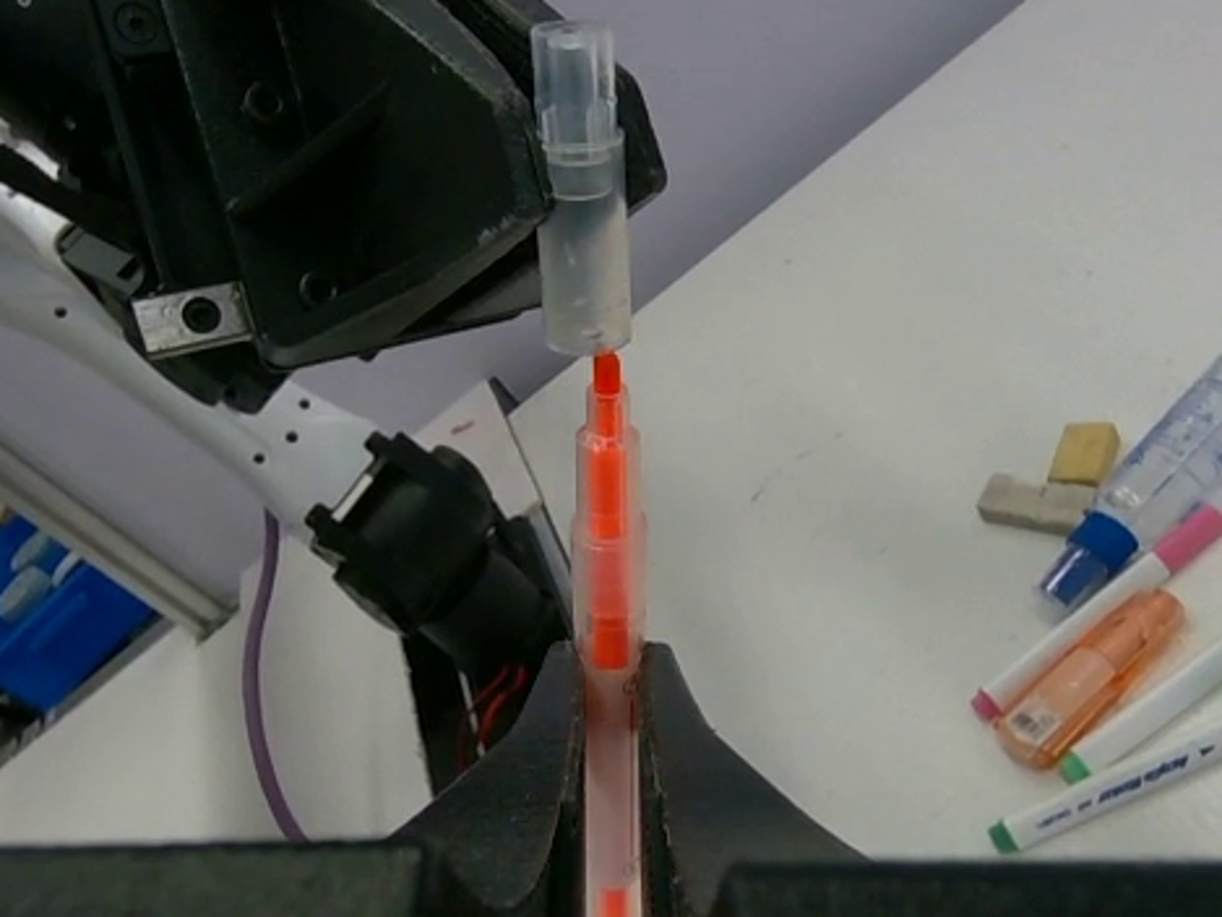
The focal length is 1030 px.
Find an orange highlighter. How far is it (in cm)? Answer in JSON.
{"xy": [1061, 707], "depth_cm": 38.0}
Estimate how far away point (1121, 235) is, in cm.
53.5
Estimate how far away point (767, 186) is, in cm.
80.6
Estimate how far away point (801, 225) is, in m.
0.725
